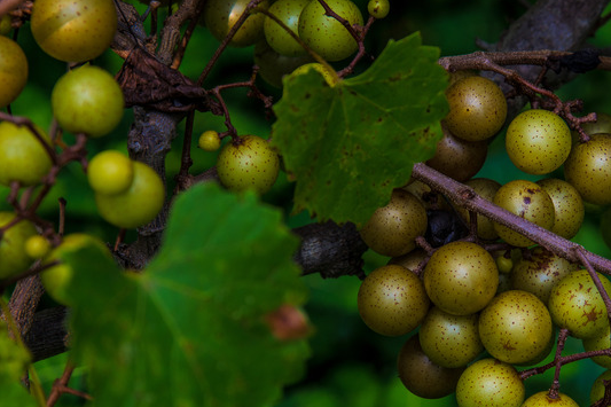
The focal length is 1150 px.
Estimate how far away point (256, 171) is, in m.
0.335
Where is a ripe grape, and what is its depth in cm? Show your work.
Location: (461, 278)
Opposite edges: (425, 284), (496, 271)
Apparent size = √((496 - 425)² + (284 - 271)²) = 72 px
Actual size ≈ 2.1 cm
Distance = focal length · actual size / apparent size = 1150 · 2.1 / 72 = 33.5 cm
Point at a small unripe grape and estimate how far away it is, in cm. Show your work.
Location: (515, 327)
Opposite edges: (487, 304), (545, 351)
Apparent size = √((545 - 487)² + (351 - 304)²) = 75 px
Actual size ≈ 2.1 cm
Distance = focal length · actual size / apparent size = 1150 · 2.1 / 75 = 32.2 cm
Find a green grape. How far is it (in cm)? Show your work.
Location: (73, 20)
Opposite edges: (33, 8), (116, 30)
Apparent size = √((116 - 33)² + (30 - 8)²) = 86 px
Actual size ≈ 2.2 cm
Distance = focal length · actual size / apparent size = 1150 · 2.2 / 86 = 29.4 cm
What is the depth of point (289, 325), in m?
0.269
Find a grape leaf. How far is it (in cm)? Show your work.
Location: (360, 130)
Opposite edges: (296, 192), (438, 54)
Apparent size = √((438 - 296)² + (192 - 54)²) = 198 px
Actual size ≈ 5.4 cm
Distance = focal length · actual size / apparent size = 1150 · 5.4 / 198 = 31.4 cm
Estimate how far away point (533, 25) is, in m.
0.425
